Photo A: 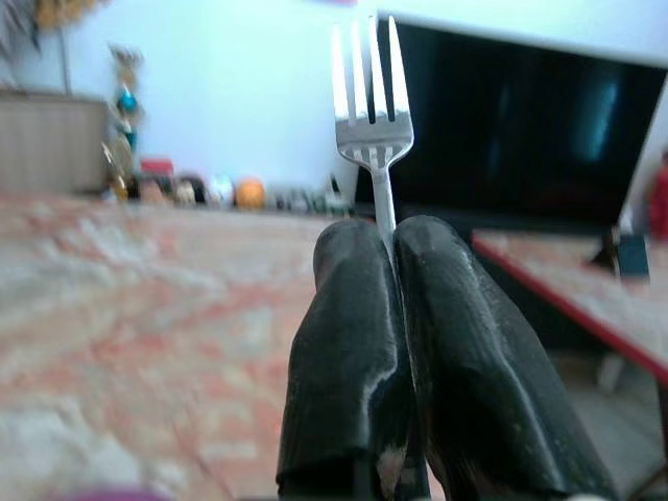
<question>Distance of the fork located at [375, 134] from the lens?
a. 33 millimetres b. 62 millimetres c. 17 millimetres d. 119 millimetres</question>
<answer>d.</answer>
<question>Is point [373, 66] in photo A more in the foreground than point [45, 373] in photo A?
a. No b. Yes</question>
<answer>b.</answer>
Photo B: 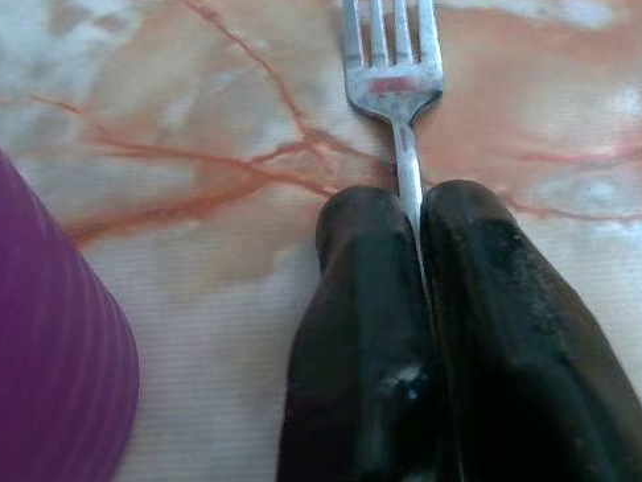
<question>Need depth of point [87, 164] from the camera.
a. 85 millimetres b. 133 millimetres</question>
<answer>b.</answer>
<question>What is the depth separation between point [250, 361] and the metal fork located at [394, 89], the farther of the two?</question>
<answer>23 millimetres</answer>
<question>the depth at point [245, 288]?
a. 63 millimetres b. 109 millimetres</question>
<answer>b.</answer>
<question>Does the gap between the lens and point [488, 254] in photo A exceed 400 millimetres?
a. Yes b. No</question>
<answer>a.</answer>
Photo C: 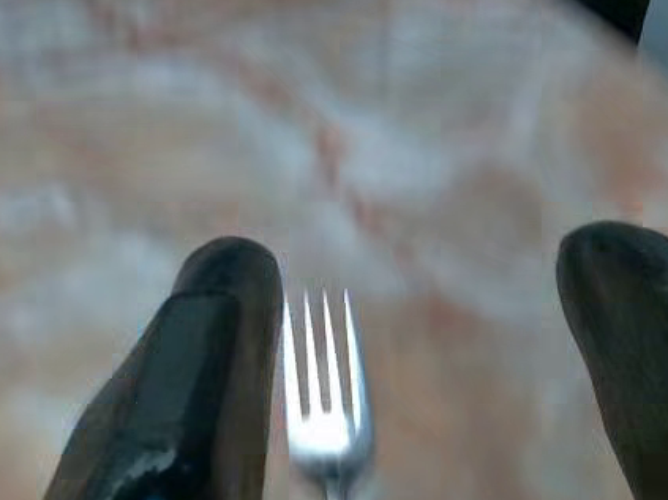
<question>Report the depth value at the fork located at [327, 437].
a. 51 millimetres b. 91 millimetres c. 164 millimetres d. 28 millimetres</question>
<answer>c.</answer>
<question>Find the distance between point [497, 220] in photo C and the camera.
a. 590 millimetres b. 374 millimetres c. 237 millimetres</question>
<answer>c.</answer>
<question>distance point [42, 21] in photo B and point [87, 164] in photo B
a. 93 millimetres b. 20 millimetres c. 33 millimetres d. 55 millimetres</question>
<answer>d.</answer>
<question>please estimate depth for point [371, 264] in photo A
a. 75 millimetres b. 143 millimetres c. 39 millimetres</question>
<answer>a.</answer>
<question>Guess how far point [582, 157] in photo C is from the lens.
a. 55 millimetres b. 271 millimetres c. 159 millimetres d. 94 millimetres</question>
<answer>b.</answer>
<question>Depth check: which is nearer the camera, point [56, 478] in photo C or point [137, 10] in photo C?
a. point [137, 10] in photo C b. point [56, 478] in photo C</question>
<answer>b.</answer>
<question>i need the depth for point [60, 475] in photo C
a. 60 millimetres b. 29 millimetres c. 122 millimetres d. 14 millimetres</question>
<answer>a.</answer>
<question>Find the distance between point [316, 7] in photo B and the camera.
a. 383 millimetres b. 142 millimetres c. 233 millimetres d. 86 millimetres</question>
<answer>b.</answer>
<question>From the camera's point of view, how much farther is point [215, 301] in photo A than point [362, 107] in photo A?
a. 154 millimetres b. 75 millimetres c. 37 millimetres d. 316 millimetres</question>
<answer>d.</answer>
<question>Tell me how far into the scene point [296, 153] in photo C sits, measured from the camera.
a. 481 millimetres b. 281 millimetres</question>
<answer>b.</answer>
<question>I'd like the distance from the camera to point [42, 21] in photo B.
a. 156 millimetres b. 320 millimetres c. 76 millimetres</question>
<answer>a.</answer>
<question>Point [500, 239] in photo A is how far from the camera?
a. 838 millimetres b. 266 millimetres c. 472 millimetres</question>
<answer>a.</answer>
